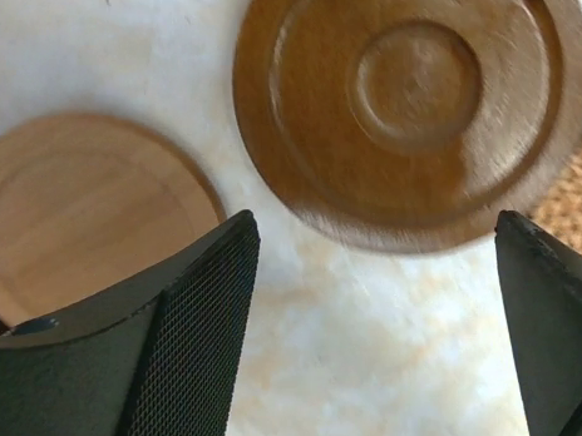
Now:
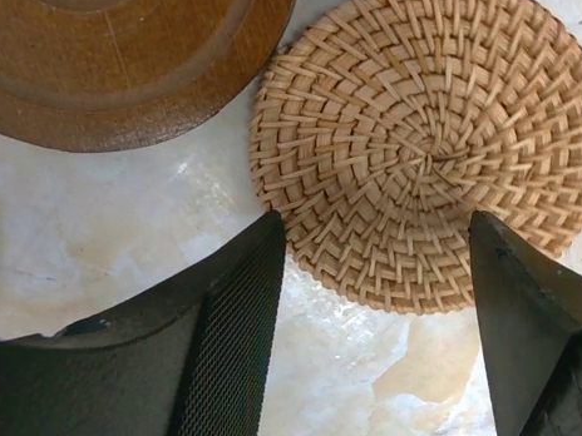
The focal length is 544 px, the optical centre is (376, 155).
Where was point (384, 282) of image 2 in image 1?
hidden
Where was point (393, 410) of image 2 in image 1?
hidden
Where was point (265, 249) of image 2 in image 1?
on the gripper
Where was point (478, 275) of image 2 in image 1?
on the gripper
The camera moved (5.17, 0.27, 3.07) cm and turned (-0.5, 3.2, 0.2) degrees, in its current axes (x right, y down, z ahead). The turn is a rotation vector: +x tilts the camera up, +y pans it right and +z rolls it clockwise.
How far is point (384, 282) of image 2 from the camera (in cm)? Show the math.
Same point in image 1: hidden, so can't triangulate
Estimated depth: about 15.9 cm
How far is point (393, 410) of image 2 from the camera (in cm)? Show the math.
Same point in image 1: hidden, so can't triangulate
Estimated depth: about 18.2 cm
